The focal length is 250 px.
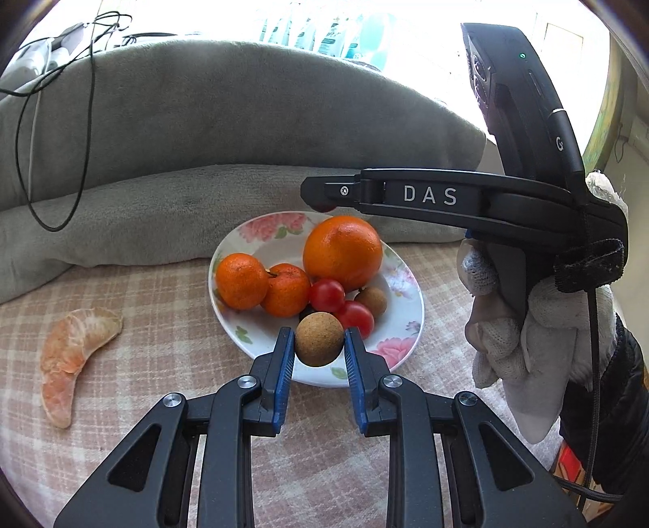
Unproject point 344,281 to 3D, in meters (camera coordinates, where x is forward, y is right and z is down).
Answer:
(0.191, 0.019, 0.009)

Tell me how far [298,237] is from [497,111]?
0.204m

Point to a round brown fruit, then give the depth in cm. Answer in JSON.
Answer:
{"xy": [319, 339], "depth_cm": 11.3}

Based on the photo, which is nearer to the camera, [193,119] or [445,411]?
[445,411]

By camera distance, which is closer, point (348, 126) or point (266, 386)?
point (266, 386)

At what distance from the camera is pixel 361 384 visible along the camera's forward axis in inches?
3.13

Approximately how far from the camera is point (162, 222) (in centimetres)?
17.7

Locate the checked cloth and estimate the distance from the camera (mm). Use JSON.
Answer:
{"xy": [142, 305], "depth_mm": 167}

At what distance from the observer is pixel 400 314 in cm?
20.1

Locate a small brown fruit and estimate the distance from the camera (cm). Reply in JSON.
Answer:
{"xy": [371, 301], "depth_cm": 19.5}

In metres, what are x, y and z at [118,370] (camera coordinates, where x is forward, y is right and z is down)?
(0.124, -0.144, 0.071)

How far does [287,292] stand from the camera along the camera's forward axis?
0.172 metres

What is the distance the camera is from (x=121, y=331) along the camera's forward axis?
14.5 cm

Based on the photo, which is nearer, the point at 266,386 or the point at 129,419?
the point at 266,386

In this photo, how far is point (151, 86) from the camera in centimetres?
12.7

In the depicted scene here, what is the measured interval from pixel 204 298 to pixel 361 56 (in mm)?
610

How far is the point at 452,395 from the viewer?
179 millimetres

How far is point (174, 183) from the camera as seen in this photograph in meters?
0.180

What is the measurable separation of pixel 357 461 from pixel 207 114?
0.963ft

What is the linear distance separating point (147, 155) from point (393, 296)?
0.261 metres
